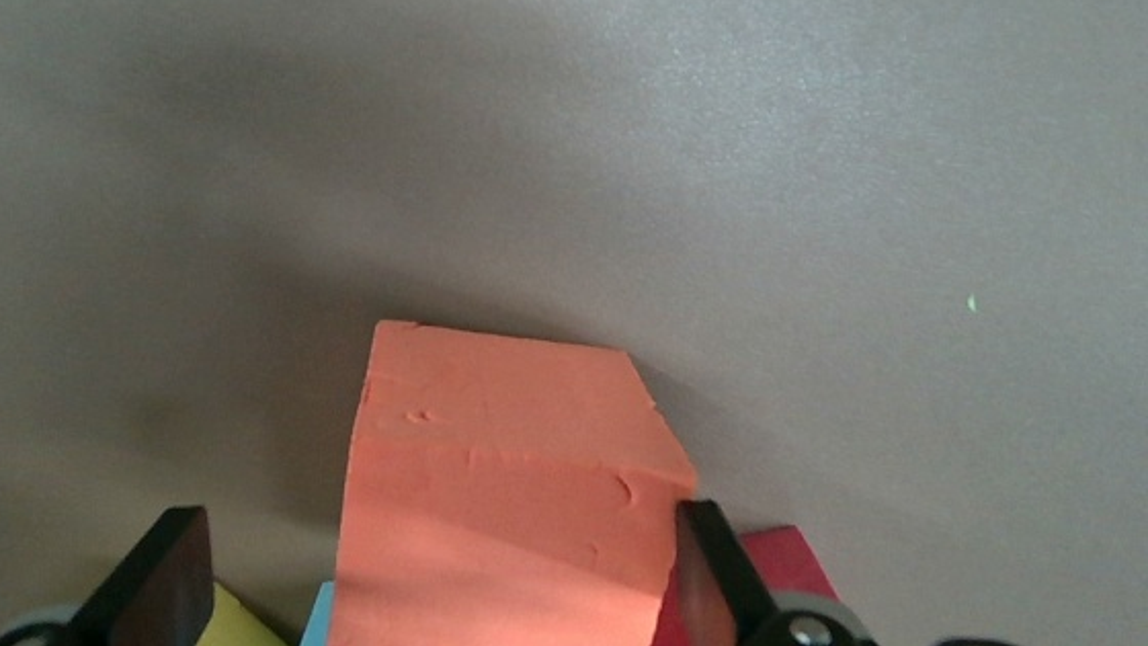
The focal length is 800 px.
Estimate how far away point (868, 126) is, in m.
0.181
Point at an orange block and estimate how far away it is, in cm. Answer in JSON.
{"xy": [517, 478], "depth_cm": 13.9}
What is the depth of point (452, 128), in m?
0.183
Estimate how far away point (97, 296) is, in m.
0.194
